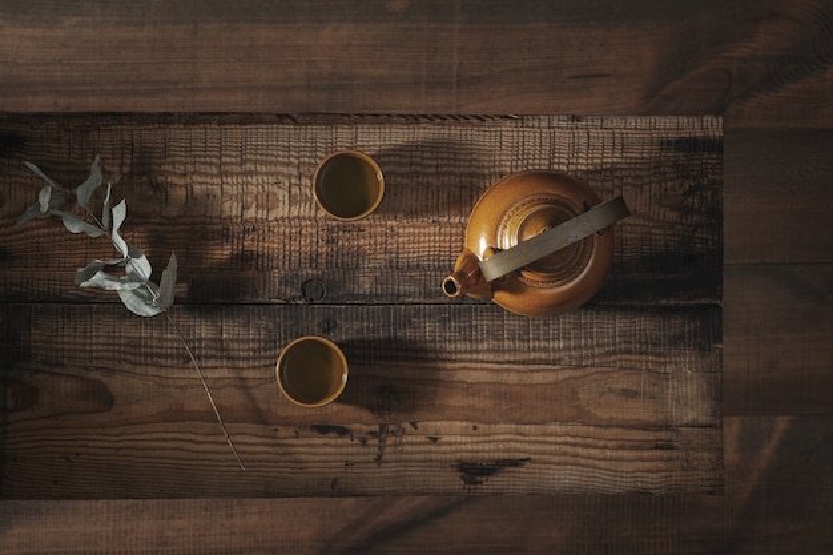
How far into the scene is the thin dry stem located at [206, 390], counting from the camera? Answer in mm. Around 1177 mm.
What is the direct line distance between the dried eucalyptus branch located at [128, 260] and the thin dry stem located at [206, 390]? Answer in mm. Around 152 mm.
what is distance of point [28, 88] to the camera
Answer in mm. Around 1312 mm.
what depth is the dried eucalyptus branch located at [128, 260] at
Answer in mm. Around 1137 mm.
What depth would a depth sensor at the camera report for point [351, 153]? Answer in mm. Around 1149 mm.
